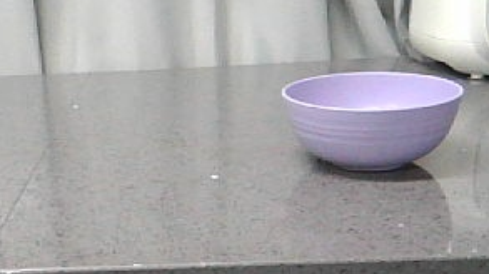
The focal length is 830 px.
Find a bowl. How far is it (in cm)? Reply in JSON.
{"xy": [359, 119], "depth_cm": 59.5}
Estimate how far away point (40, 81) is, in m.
1.074
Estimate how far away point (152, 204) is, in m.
0.604
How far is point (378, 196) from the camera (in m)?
0.595
